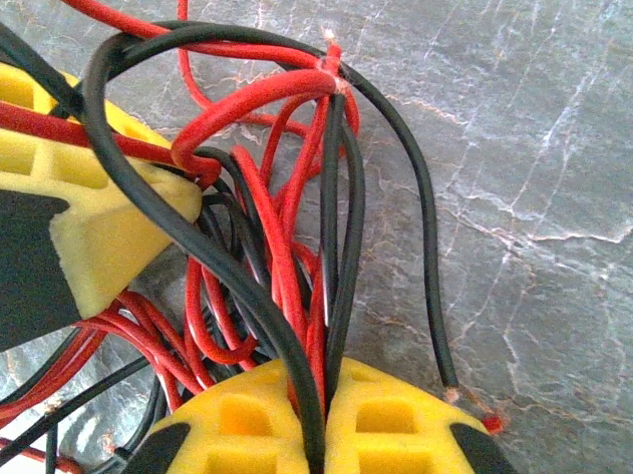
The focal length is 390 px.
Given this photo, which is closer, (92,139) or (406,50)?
(92,139)

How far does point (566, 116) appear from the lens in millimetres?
87

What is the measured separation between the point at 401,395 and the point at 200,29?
0.085 metres

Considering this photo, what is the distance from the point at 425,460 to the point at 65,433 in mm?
133

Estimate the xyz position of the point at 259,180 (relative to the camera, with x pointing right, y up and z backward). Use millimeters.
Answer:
(-12, 12, -86)

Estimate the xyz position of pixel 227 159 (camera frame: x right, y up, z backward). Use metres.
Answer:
(-0.023, 0.020, -0.101)

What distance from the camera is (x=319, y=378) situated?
0.075m

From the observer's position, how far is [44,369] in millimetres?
129

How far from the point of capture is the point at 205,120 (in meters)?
0.074

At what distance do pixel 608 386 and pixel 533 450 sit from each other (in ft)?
0.065

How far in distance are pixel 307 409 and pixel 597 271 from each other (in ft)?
0.216

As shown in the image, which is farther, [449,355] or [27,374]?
[27,374]

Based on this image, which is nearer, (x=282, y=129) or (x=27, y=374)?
(x=282, y=129)

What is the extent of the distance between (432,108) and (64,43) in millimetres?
166

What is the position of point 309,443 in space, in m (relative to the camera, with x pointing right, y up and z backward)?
(-0.001, -0.032, -0.061)

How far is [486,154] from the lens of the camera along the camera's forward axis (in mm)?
92

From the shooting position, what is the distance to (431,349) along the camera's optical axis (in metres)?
0.091

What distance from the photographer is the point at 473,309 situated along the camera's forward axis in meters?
0.089

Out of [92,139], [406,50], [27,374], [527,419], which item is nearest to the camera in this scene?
[92,139]

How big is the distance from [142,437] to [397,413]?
8.4 cm

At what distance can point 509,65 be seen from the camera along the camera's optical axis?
0.306 feet

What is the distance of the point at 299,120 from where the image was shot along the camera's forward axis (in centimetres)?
11.5

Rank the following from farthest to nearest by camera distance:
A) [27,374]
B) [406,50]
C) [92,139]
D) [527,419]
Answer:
[27,374] > [406,50] > [527,419] > [92,139]
